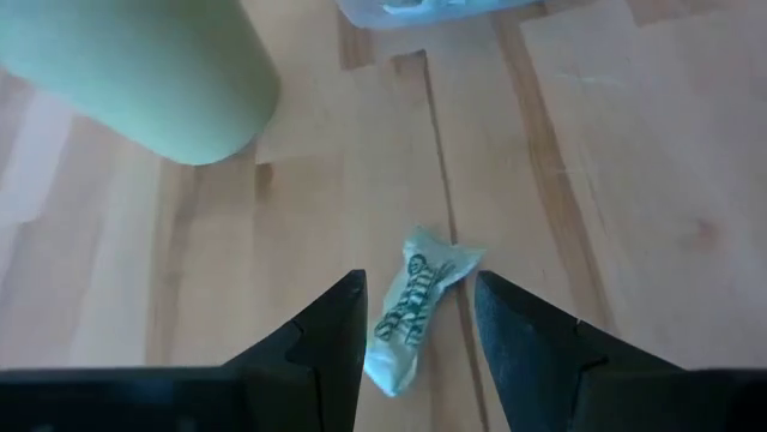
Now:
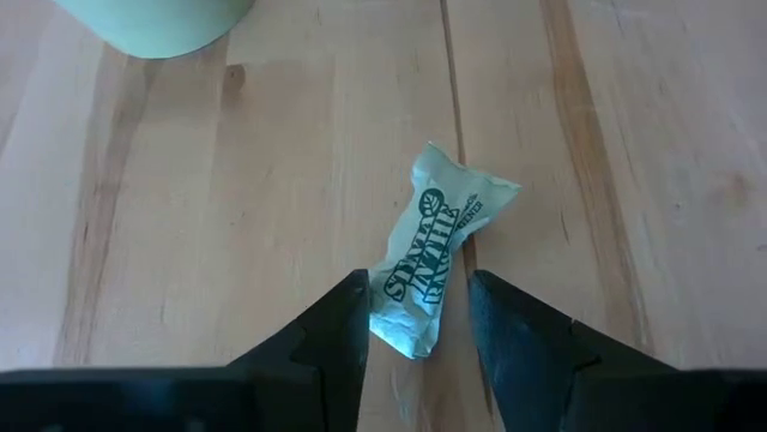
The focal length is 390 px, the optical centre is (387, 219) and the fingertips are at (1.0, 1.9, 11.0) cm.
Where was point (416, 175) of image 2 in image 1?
[406, 246]
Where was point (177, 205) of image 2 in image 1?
[226, 287]
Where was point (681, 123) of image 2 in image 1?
[645, 175]
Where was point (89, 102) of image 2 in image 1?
[154, 206]
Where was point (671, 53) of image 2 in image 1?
[632, 111]
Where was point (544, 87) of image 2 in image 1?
[520, 152]
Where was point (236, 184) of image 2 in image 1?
[271, 264]
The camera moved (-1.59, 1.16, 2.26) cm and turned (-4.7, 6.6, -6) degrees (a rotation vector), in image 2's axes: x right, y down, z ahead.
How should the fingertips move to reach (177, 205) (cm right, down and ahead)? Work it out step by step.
In image 1: (226, 287)
Lens distortion: small
Without the rotation = (226, 287) rotated by (4.7, -6.6, 6) degrees = (167, 237)
Disparity in y = 237 - 205 = 32 px
Pixels from centre = 237 - 219 = 18 px
Depth = (focal length × move down - pixels from centre × move ahead) / disparity = (390 × 1.16 - 18 × 2.26) / 32 = (452.4 - 40.68) / 32 = 411.72 / 32 = 12.9 cm
Right of the camera = (x - centre x) × depth / focal length = (177 - 387) × 12.9 / 390 = -6.9 cm
Down from the camera = (y - centre y) × depth / focal length = (205 - 219) × 12.9 / 390 = -0.5 cm
From the fingertips = (right, down, depth) - fingertips = (-6.9, -0.5, 12.9) - (1.0, 1.9, 11.0) = (-7.9, -2.4, 1.9) cm
Is that point where the fingertips would close? no
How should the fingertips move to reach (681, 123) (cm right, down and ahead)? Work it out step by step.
In image 1: (645, 175)
Lens distortion: small
Without the rotation = (645, 175) rotated by (4.7, -6.6, 6) degrees = (591, 170)
Disparity in x = 591 - 681 = -90 px
Pixels from centre = 591 - 387 = 204 px
Depth = (focal length × move right - pixels from centre × move ahead) / disparity = (390 × (-1.59) - 204 × 2.26) / (-90) = (-620.1 - 461.04) / (-90) = -1081.14 / (-90) = 12.0 cm
Right of the camera ≈ 9.2 cm
Down from the camera ≈ -3.0 cm
From the fingertips = (right, down, depth) - fingertips = (9.2, -3.0, 12.0) - (1.0, 1.9, 11.0) = (8.2, -4.9, 1.0) cm
Is that point where the fingertips would close? no
